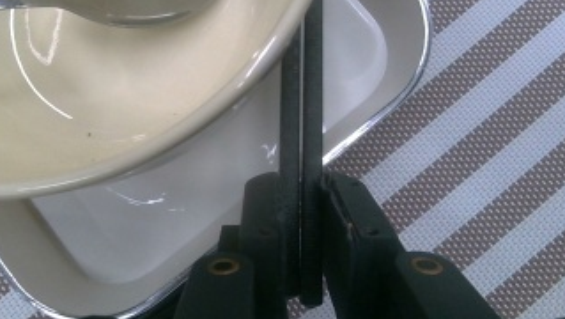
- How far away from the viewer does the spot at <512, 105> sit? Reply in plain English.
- The depth of the spot at <512, 105> is 14.1 cm.
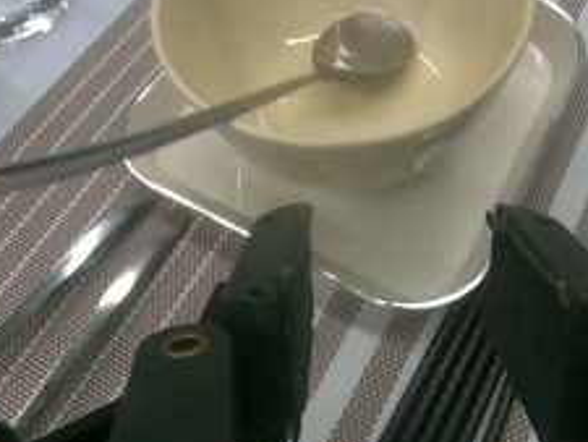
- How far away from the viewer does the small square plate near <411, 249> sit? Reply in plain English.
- The depth of the small square plate near <411, 249> is 20.9 cm.
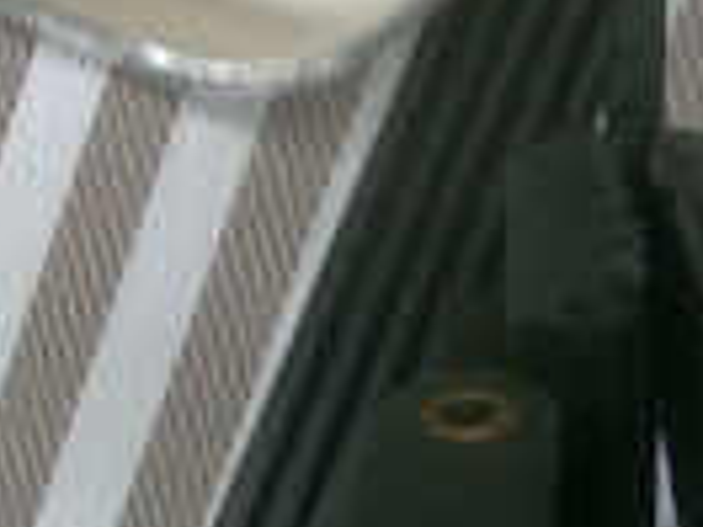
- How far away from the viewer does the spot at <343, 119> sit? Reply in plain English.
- The depth of the spot at <343, 119> is 15.2 cm.
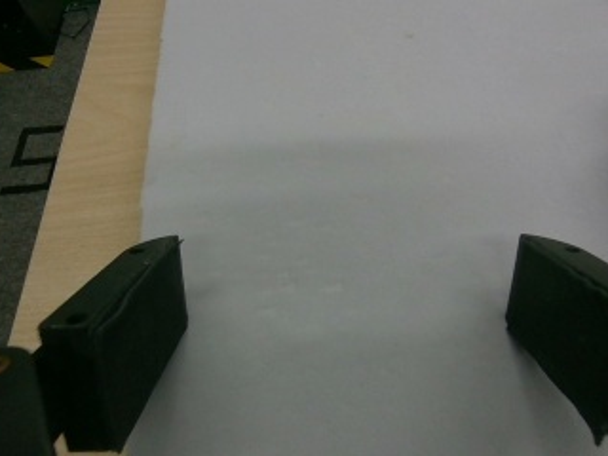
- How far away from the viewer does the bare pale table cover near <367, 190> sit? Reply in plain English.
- The depth of the bare pale table cover near <367, 190> is 12.2 cm.
